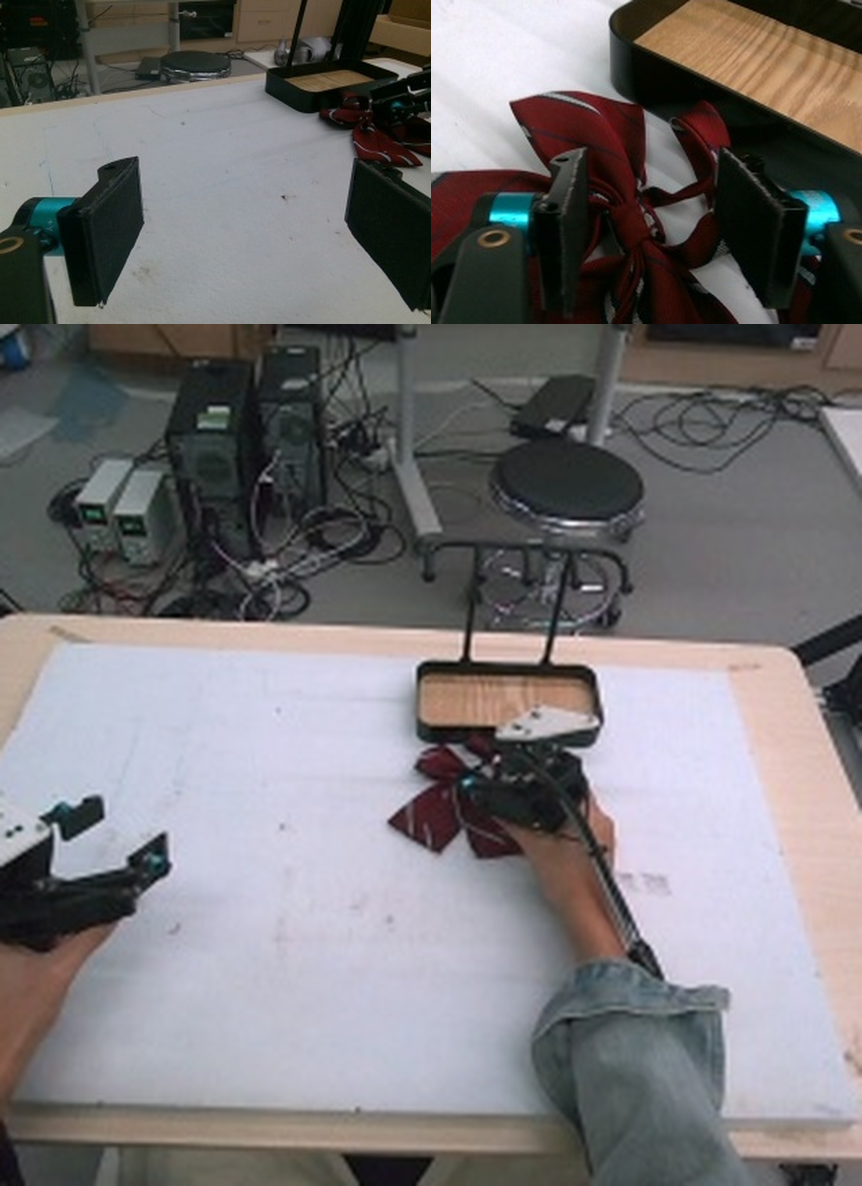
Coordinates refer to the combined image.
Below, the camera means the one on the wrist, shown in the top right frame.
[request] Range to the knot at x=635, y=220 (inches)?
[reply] 3.9
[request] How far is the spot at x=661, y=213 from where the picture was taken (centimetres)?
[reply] 12.8
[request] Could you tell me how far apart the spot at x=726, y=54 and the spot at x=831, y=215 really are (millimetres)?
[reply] 124
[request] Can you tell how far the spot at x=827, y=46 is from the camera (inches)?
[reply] 7.5
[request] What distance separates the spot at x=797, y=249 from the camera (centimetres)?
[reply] 6.9
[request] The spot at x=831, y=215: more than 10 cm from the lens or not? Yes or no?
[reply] No
